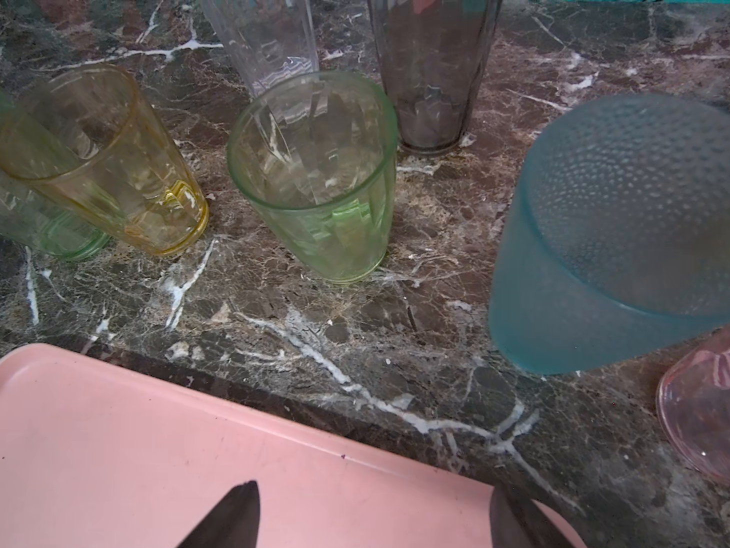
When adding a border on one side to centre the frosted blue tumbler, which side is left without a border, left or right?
left

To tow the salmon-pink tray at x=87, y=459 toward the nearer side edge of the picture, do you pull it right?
no

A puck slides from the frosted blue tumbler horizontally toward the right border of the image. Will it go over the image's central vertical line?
no

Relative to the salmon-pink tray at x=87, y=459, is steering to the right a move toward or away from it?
away from

